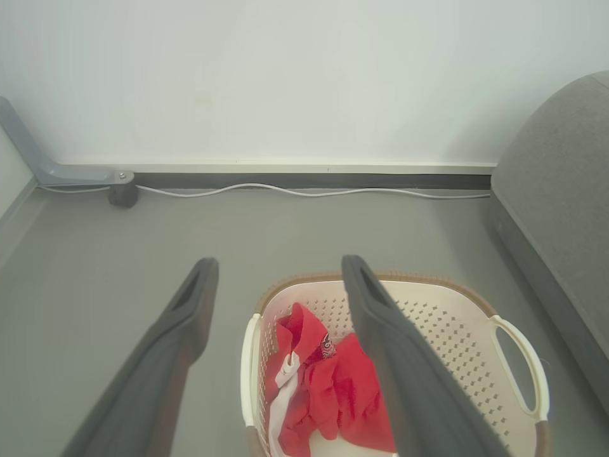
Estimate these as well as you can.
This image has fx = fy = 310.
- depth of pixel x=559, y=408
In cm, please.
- Maybe 44 cm.
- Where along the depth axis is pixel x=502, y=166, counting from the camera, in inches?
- About 22 in.
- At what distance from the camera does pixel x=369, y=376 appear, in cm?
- Approximately 39 cm.
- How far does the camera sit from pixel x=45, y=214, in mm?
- It's 620 mm away.
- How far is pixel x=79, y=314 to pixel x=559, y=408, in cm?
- The distance is about 73 cm.
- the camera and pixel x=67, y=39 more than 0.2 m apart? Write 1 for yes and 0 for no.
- 1
